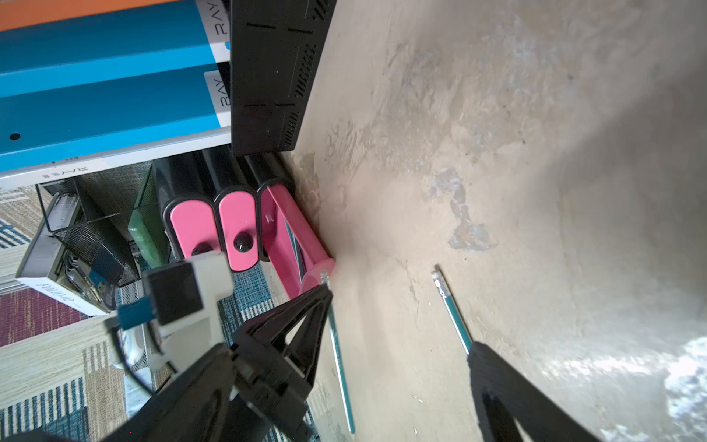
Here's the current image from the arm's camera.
Of pixel column 269, row 300 and pixel column 630, row 293, the more distant from the viewpoint is pixel column 269, row 300.
Between pixel column 107, row 289 and pixel column 278, row 166, the greater distance from the camera belongs to pixel column 107, row 289.
Relative to the camera, pixel column 460, row 421 sits at a depth of 9 inches.
By my estimate, pixel column 394, row 371 is 11 inches from the camera.
